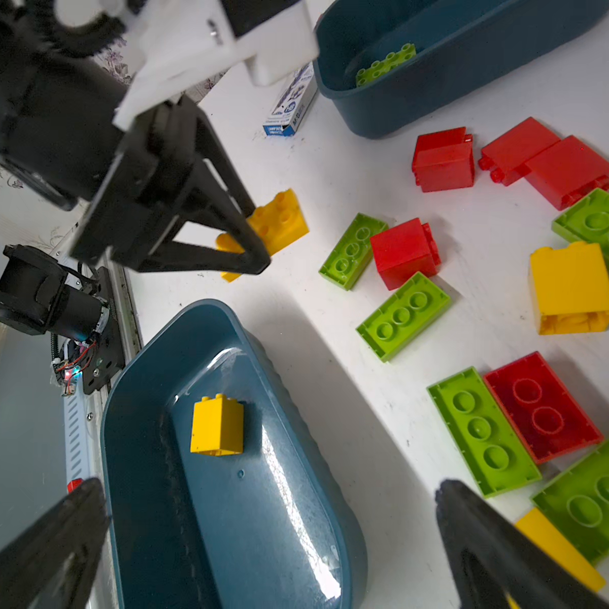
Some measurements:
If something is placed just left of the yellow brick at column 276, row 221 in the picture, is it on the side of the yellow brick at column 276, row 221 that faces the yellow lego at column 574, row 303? no
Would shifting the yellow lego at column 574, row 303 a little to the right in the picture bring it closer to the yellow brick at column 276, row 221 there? no
